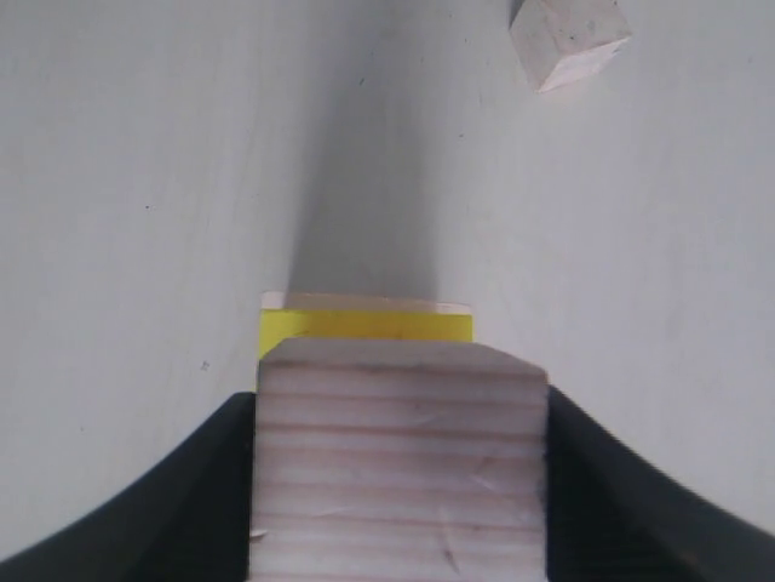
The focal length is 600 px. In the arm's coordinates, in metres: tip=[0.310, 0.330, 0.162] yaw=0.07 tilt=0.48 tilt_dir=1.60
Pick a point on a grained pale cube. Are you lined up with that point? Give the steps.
Grained pale cube: pixel (566, 39)
Where the gripper would land: (393, 435)
Gap right in the image ~ 0.092 m
Gap up in the image ~ 0.169 m
Image right, in the arm's axes = (cos(yaw), sin(yaw)) = (cos(0.07), sin(0.07)) = (0.998, 0.070)
Image up, in the arm's axes = (-sin(yaw), cos(yaw)) = (-0.070, 0.998)
Move = gap right * image right + gap up * image up = 0.092 * (0.998, 0.070) + 0.169 * (-0.070, 0.998) = (0.080, 0.175) m
Target = tip + move = (0.310, 0.330) + (0.080, 0.175) = (0.390, 0.505) m
Length of the move = sqrt(0.080**2 + 0.175**2) = 0.192 m
Lined up (within 0.02 m)? 0.192 >= 0.02, so no
